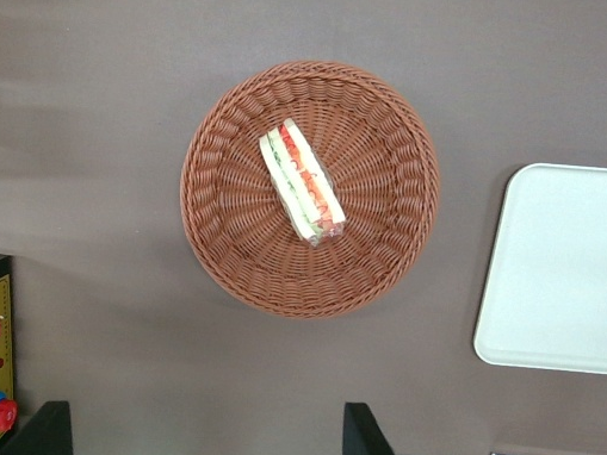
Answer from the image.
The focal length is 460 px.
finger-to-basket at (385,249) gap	17.5 inches
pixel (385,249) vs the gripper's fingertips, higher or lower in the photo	higher
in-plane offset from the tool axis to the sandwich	2.9 inches right, 3.1 inches up
